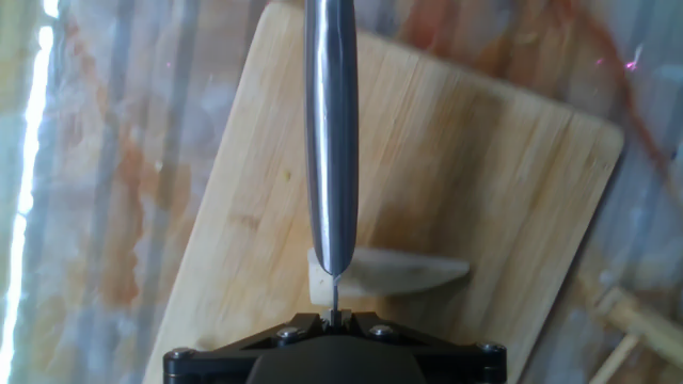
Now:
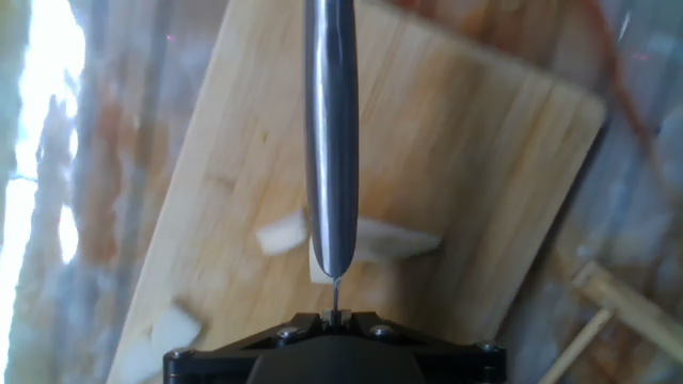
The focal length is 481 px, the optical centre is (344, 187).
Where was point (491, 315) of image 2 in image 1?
[519, 346]
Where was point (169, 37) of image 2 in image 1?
[190, 80]
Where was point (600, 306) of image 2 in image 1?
[626, 332]
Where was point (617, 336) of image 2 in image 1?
[643, 362]
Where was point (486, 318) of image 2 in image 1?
[514, 349]
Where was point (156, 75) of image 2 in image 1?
[177, 117]
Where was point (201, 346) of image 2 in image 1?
out of view
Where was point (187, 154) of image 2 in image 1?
[210, 195]
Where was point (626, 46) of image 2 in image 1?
[639, 75]
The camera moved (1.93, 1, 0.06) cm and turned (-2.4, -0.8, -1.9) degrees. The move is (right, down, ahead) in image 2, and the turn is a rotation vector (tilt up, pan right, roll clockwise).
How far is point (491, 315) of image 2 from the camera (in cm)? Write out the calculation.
Match in image 1: (519, 346)
Lens distortion: small
Corrected for the turn = (519, 346) rotated by (2.4, 0.8, 1.9) degrees = (519, 330)
Shift in x = 519 - 491 = 28 px
Pixels from centre = 519 - 344 = 175 px
Depth = (focal length * move right - pixels from centre * move ahead) / shift = (481 * 1.93 - 175 * 0.06) / 28 = (928.33 - 10.5) / 28 = 917.83 / 28 = 32.8 cm
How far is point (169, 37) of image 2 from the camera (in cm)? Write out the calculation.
Match in image 1: (190, 80)
Lens distortion: small
Corrected for the turn = (190, 80) rotated by (2.4, 0.8, 1.9) degrees = (200, 54)
Shift in x = 200 - 169 = 31 px
Pixels from centre = 200 - 344 = -144 px
Depth = (focal length * move right - pixels from centre * move ahead) / shift = (481 * 1.93 - (-144) * 0.06) / 31 = (928.33 - (-8.64)) / 31 = 936.97 / 31 = 30.2 cm
